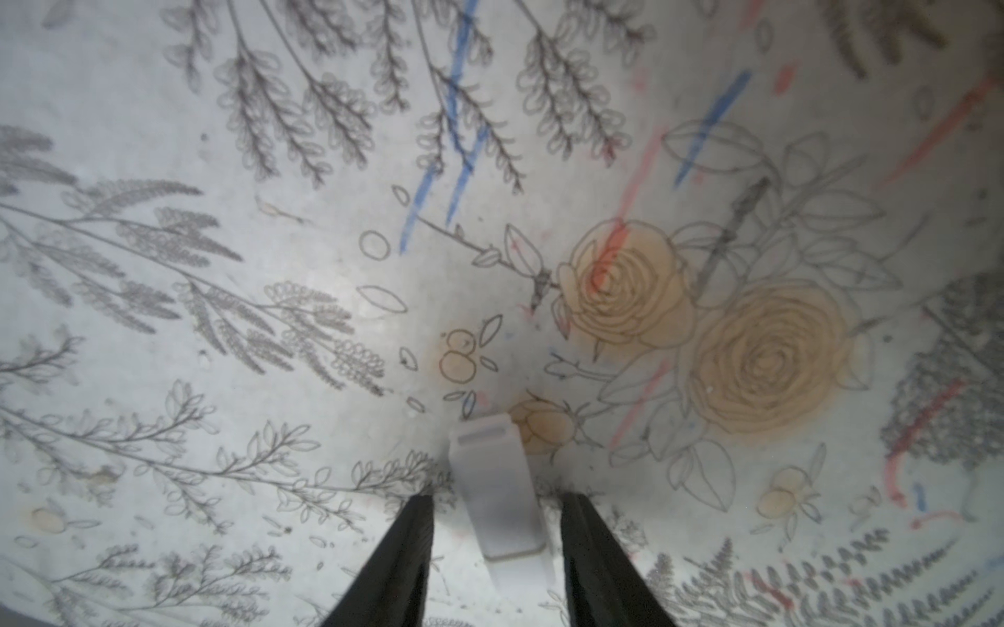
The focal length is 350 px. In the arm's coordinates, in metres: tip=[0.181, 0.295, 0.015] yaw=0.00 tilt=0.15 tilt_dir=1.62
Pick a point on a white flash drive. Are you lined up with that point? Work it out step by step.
White flash drive: at (503, 525)
Spot straight below the gripper: (499, 513)
Error right in the picture: about 0.001 m
Error up in the picture: about 0.001 m
Picture right, in the arm's axes = (cos(yaw), sin(yaw)) = (cos(0.00), sin(0.00)) = (1.000, 0.000)
Picture up, in the arm's axes = (-sin(yaw), cos(yaw)) = (0.000, 1.000)
Move = error right * picture right + error up * picture up = 0.001 * (1.000, 0.000) + 0.001 * (0.000, 1.000) = (0.001, 0.001) m
Goal = tip + move = (0.181, 0.295) + (0.001, 0.001) = (0.182, 0.296) m
Distance to move = sqrt(0.001^2 + 0.001^2) = 0.001 m
Lined up (within 0.02 m)? 0.001 < 0.02, so yes
